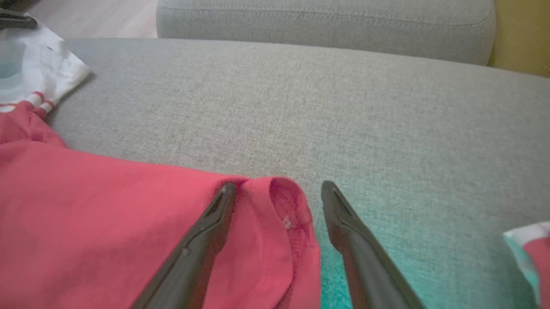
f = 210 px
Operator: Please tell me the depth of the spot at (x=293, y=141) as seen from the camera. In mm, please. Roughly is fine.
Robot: That's 132 mm.
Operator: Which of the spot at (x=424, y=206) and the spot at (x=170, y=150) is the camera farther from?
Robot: It's the spot at (x=170, y=150).
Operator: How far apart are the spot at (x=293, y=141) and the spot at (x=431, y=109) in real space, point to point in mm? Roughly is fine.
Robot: My estimate is 97 mm.
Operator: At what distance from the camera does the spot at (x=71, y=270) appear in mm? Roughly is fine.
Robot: Approximately 88 mm.
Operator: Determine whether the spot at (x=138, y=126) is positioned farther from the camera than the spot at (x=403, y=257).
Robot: yes
